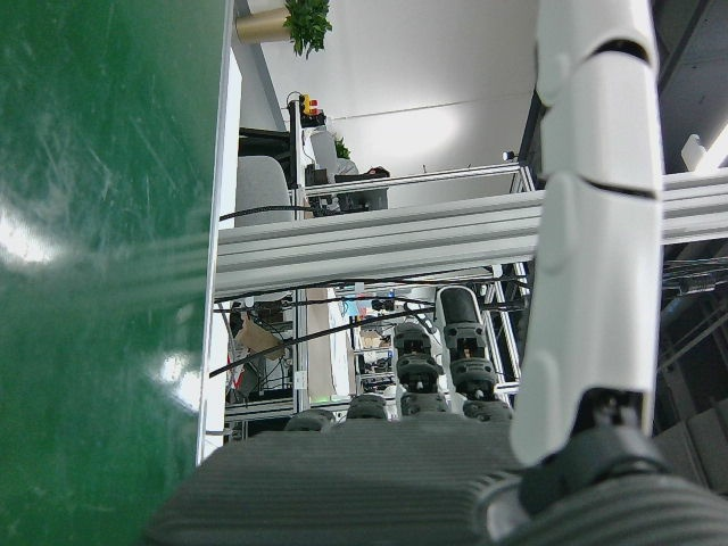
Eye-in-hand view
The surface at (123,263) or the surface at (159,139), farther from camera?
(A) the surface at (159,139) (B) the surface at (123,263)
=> A
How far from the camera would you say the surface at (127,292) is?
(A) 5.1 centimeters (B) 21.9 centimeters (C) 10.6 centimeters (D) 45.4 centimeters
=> B
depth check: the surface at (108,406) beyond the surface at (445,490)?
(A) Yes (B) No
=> A
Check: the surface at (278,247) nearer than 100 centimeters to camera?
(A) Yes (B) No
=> A
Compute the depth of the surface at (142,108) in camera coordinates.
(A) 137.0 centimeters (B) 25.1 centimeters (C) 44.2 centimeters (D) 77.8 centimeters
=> B
